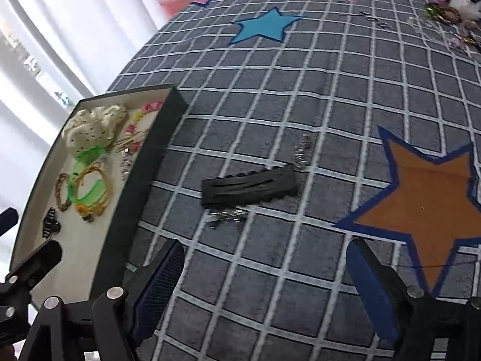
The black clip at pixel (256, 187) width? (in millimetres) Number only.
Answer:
25
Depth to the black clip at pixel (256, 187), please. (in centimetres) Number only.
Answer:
20.0
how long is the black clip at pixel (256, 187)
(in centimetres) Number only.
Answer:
7.9
